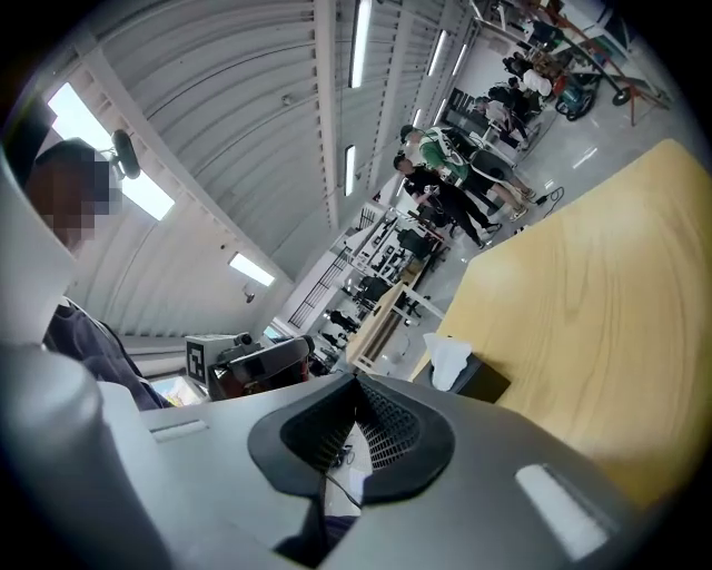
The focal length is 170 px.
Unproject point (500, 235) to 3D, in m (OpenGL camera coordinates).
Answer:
(1.757, 0.667, -1.633)

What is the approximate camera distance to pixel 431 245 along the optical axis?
372.6cm

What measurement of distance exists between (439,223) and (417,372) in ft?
13.844

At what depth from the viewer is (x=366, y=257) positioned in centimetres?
420.5

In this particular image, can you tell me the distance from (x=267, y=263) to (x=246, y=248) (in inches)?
20.81

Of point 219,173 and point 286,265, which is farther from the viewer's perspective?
point 286,265

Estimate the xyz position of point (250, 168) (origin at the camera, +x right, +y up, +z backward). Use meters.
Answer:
(-1.216, 1.418, -1.534)

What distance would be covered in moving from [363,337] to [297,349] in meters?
1.571

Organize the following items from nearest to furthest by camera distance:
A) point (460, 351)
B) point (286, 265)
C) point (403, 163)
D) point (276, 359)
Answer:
point (276, 359) → point (460, 351) → point (403, 163) → point (286, 265)

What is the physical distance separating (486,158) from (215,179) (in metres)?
2.759

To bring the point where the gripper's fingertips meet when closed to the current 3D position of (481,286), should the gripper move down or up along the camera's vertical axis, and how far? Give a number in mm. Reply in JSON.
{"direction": "up", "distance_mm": 62}

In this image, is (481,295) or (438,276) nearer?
(481,295)

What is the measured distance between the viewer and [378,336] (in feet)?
12.646

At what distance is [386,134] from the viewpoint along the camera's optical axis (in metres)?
3.304

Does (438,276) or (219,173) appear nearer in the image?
(219,173)

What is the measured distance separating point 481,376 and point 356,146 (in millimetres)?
4104

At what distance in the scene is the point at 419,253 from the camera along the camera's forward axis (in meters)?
3.797

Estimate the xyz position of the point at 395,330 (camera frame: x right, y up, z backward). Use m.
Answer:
(0.868, -0.862, -3.556)

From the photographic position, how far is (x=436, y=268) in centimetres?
345.1

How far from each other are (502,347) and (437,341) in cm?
11.3

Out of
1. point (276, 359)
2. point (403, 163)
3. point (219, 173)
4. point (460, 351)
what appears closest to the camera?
point (276, 359)

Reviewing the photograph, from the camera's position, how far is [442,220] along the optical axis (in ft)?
12.089

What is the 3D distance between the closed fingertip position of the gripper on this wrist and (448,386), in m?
0.181

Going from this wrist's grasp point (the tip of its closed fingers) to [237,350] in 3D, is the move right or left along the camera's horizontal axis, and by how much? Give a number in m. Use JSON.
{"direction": "left", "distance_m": 0.157}

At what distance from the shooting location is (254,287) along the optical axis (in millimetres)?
3045

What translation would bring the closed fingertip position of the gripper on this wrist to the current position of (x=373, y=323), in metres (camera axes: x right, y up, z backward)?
(0.191, -0.289, -1.612)

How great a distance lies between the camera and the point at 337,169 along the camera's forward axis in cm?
279.0
